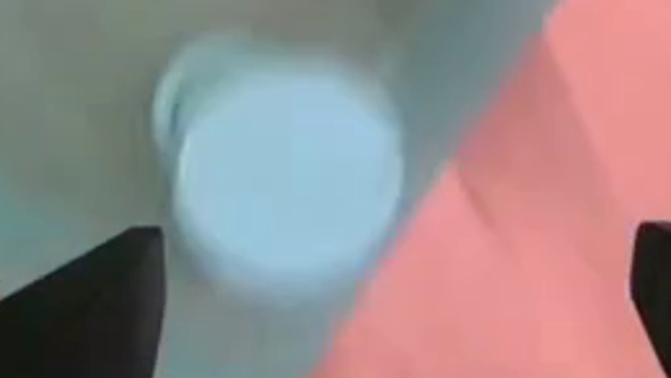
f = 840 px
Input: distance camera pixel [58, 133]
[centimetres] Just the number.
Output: 24.3
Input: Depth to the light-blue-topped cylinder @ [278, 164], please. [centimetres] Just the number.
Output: 16.0
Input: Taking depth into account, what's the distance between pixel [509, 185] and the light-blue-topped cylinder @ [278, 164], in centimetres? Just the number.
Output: 14.1
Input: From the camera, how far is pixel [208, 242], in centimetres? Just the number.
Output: 16.0
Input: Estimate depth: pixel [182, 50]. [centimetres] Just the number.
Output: 24.7
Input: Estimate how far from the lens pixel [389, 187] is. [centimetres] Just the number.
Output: 16.6
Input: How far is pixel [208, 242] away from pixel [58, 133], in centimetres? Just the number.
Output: 10.4
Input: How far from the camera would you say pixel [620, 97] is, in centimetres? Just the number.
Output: 28.6
